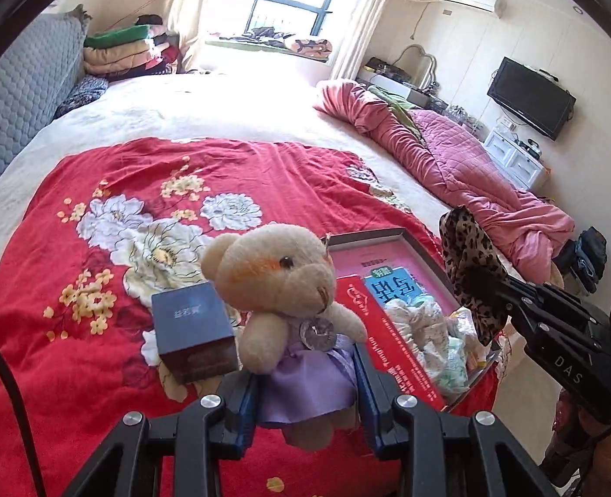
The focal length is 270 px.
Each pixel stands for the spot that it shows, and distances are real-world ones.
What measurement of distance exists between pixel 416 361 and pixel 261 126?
2.615ft

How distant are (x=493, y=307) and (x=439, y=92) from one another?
3.135 metres

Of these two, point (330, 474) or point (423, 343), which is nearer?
point (330, 474)

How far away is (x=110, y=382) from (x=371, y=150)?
98.2 cm

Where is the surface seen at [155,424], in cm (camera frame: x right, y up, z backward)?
(-4.8, -5.4, -6.1)

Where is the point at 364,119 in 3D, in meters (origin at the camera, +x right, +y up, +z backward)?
(0.238, 0.538, -0.997)

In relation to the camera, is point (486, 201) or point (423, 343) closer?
point (423, 343)

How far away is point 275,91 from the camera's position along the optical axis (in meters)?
1.274

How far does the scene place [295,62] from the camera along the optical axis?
2.471 meters

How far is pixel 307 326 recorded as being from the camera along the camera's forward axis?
0.101 meters

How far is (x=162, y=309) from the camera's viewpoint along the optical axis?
9.06 inches

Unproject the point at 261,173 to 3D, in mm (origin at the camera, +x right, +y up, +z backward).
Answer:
(-97, 164, -567)

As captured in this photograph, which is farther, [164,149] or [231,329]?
[164,149]

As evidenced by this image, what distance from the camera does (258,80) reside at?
56.59 inches

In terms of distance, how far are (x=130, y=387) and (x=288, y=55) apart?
314.8cm

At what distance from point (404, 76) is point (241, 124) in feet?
10.108

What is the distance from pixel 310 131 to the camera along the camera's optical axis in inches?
34.50

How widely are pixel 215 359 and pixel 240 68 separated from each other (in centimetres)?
292.2

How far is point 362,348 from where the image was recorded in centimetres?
10.7

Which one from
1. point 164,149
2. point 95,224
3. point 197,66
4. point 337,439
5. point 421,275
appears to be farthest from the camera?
point 197,66

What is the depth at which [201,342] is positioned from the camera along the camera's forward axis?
0.213m

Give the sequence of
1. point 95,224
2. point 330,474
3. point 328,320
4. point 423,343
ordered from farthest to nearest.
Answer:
point 95,224
point 423,343
point 330,474
point 328,320

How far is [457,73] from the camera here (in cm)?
206.3
